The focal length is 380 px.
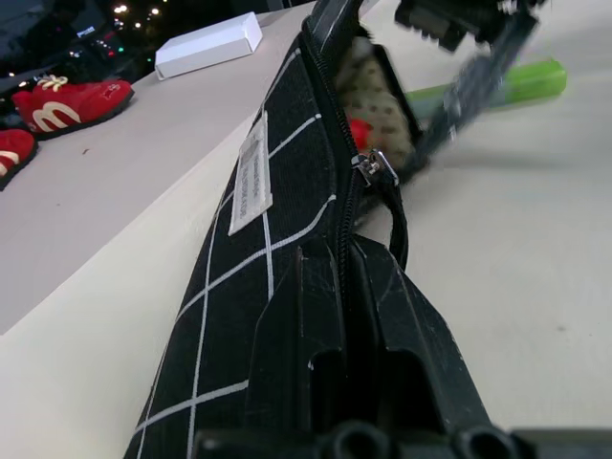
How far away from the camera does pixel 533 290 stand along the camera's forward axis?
0.151m

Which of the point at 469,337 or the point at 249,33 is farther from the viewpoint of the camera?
the point at 249,33

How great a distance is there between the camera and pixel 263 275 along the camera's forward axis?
0.388ft

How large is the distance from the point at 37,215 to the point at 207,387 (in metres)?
0.357

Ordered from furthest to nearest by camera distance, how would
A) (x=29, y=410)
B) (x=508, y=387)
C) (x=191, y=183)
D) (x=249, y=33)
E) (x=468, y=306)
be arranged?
(x=249, y=33) → (x=191, y=183) → (x=29, y=410) → (x=468, y=306) → (x=508, y=387)

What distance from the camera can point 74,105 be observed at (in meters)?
0.541

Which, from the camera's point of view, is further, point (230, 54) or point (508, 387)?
point (230, 54)

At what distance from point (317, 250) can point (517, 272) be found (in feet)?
0.387

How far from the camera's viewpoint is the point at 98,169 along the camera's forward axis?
0.414 m

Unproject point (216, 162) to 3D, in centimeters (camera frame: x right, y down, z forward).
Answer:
(-8.3, -6.1, 33.6)

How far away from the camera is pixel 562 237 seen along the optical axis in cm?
16.5

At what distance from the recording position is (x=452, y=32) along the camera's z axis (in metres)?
0.170

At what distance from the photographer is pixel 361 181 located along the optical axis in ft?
0.367

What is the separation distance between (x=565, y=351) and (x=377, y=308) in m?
0.105

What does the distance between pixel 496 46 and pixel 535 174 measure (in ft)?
0.260

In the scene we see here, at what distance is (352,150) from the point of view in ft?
0.388

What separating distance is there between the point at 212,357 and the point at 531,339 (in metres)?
0.114

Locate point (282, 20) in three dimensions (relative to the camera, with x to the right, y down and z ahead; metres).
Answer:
(-0.051, -0.406, 0.721)

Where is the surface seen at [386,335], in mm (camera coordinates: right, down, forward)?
(13, 18, 63)

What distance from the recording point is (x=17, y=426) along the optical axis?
0.587 ft

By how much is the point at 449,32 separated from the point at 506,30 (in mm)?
26

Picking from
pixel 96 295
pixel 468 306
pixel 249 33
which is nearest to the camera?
pixel 468 306

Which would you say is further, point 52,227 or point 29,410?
point 52,227
